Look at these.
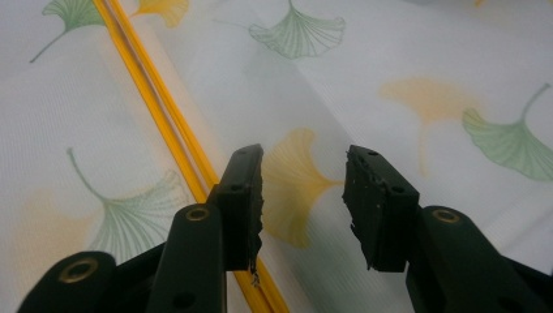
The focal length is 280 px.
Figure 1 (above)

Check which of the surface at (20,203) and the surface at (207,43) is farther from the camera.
surface at (207,43)
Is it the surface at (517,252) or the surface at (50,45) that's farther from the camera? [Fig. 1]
surface at (50,45)
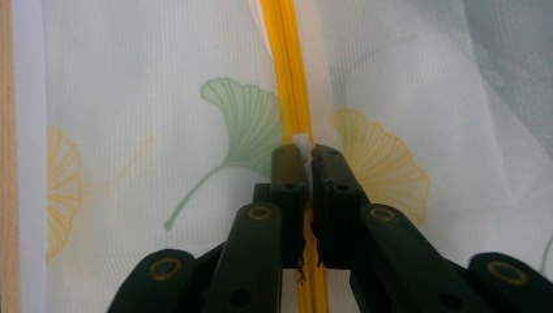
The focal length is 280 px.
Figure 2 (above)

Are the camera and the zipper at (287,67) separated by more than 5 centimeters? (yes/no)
Yes.
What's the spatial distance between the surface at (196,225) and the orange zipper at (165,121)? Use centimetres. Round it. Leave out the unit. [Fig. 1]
10
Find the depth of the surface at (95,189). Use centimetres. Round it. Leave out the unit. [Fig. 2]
11
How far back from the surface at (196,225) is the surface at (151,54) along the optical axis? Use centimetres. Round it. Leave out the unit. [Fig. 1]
10
